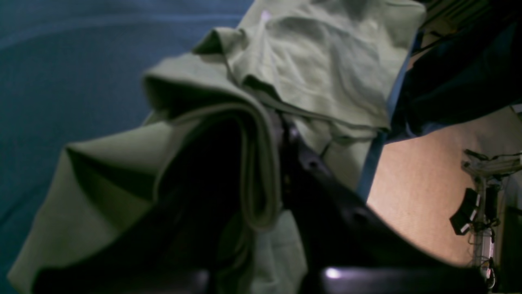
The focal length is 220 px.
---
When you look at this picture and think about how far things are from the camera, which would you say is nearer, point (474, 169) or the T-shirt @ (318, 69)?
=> T-shirt @ (318, 69)
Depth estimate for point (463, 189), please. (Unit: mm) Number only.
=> 1458
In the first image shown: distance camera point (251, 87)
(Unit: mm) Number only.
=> 157
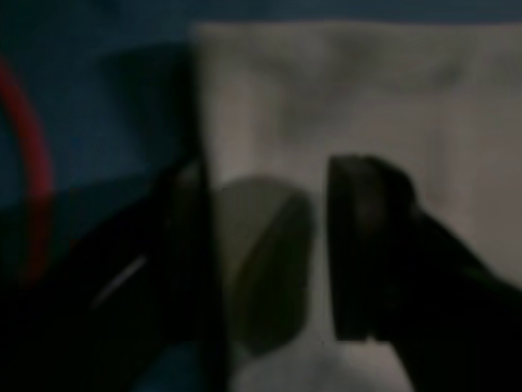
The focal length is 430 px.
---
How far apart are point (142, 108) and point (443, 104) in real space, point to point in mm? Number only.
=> 92
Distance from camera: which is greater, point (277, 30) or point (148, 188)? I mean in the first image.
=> point (277, 30)
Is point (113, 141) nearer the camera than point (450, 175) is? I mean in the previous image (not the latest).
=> Yes
